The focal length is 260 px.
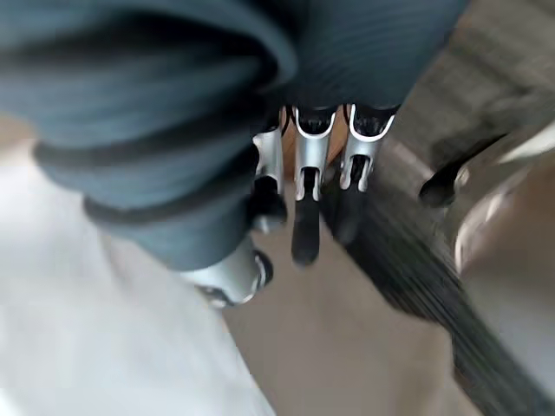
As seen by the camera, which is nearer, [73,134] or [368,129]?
[73,134]

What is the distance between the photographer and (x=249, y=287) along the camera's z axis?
0.104 meters

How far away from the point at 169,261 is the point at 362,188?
0.329ft

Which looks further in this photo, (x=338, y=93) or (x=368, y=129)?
(x=368, y=129)

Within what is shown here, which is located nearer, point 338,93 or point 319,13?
point 319,13

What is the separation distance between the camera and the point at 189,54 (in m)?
0.045

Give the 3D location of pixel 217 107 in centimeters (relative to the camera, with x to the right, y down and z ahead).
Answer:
(-1.1, -2.3, 5.4)

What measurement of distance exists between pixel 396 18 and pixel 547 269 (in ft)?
0.651

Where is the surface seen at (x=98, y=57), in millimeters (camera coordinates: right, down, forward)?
(-26, -25, 40)

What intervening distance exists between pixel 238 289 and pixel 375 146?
8.8 cm

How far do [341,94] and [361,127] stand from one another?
0.117 ft

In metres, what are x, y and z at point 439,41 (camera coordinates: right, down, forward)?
(0.043, -0.045, 0.066)

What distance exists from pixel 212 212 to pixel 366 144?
0.084 metres

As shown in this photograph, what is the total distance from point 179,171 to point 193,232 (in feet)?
0.060

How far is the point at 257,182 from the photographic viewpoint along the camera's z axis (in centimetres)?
11.5

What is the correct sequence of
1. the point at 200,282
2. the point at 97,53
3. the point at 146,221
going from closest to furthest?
the point at 97,53
the point at 146,221
the point at 200,282

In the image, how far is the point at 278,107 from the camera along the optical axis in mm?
79

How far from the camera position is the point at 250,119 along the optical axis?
0.061 m

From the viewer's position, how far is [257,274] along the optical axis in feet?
0.347

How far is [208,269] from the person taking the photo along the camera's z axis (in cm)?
8.9

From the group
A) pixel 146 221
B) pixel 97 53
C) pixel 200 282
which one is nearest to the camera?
pixel 97 53

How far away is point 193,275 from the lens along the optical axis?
90 mm

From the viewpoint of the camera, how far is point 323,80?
0.072 m
